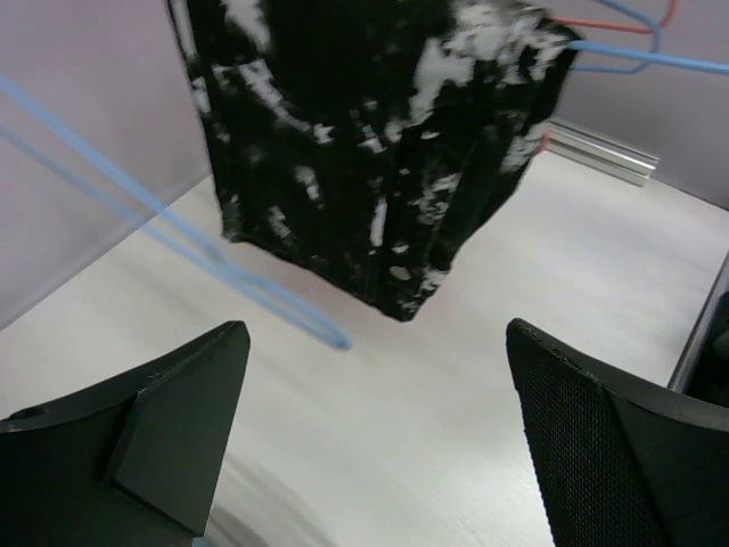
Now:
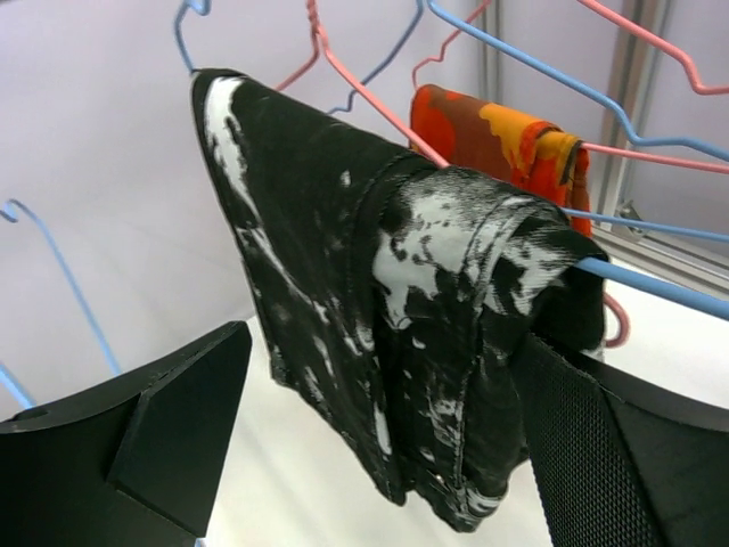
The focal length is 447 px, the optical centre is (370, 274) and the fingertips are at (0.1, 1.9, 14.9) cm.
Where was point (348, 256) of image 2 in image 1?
[401, 57]
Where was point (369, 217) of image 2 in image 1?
[428, 23]
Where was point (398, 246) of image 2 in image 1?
[446, 45]
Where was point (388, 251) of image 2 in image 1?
[435, 51]
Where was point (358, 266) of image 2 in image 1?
[406, 66]
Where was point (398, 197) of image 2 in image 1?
[446, 8]
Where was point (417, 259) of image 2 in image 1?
[460, 54]
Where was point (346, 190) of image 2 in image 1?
[403, 5]
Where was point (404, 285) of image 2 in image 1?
[439, 80]
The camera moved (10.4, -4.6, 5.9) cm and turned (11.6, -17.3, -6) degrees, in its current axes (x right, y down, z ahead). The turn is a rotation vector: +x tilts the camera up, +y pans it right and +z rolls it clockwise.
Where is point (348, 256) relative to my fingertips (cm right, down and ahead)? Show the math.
Match in image 1: (401, 57)
Lens distortion: small
With the camera's turn undone = (401, 57) rotated by (-11.6, 17.3, 6) degrees = (555, 160)
Shift in x = 555 - 348 = 207 px
Pixels from centre = 555 - 370 = 185 px
Depth = (focal length * move right - pixels from centre * move ahead) / shift = (447 * 10.4 - 185 * 5.9) / 207 = (4648.8 - 1091.5) / 207 = 3557.3 / 207 = 17.2 cm
Right of the camera = (x - centre x) * depth / focal length = (348 - 370) * 17.2 / 447 = -0.8 cm
Down from the camera = (y - centre y) * depth / focal length = (256 - 274) * 17.2 / 447 = -0.7 cm
Offset = (right, down, depth) - fingertips = (-0.8, -0.7, 17.2) - (0.1, 1.9, 14.9) = (-0.9, -2.6, 2.3) cm
Between the fingers? no
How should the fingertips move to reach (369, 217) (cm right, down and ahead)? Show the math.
Match in image 1: (428, 23)
Lens distortion: small
With the camera's turn undone = (428, 23) rotated by (-11.6, 17.3, 6) degrees = (586, 129)
Shift in x = 586 - 369 = 217 px
Pixels from centre = 586 - 370 = 216 px
Depth = (focal length * move right - pixels from centre * move ahead) / shift = (447 * 10.4 - 216 * 5.9) / 217 = (4648.8 - 1274.4) / 217 = 3374.4 / 217 = 15.6 cm
Right of the camera = (x - centre x) * depth / focal length = (369 - 370) * 15.6 / 447 = 0.0 cm
Down from the camera = (y - centre y) * depth / focal length = (217 - 274) * 15.6 / 447 = -2.0 cm
Offset = (right, down, depth) - fingertips = (0.0, -2.0, 15.6) - (0.1, 1.9, 14.9) = (-0.1, -3.9, 0.7) cm
Between the fingers? no
